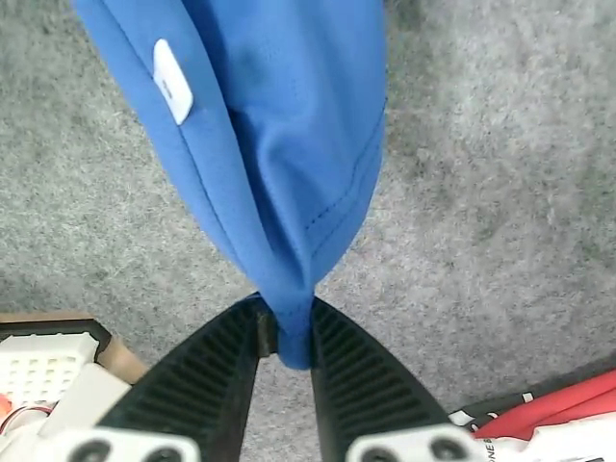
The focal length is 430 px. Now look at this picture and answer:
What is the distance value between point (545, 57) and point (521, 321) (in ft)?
0.444

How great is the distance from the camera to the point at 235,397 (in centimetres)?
9.3

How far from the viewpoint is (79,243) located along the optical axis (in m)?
0.224

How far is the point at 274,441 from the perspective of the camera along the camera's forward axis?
0.288m

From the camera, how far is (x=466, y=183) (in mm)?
203

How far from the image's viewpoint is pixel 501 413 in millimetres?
254

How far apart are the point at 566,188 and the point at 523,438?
0.134 m

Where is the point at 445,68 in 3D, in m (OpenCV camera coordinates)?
(0.053, -0.068, 0.181)

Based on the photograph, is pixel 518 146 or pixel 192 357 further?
pixel 518 146

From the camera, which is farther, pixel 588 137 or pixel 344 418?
pixel 588 137

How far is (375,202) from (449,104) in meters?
0.054

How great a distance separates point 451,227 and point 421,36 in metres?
0.089

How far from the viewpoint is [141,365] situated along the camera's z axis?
0.262m

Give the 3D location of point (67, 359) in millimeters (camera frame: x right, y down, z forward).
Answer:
(-137, 70, 239)

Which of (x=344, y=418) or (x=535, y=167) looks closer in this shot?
(x=344, y=418)

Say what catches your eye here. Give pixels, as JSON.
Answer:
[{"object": "small white label", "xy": [174, 81]}, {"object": "blue shirt", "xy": [280, 115]}]

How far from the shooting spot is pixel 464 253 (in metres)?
0.219

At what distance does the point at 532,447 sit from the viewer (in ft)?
0.730
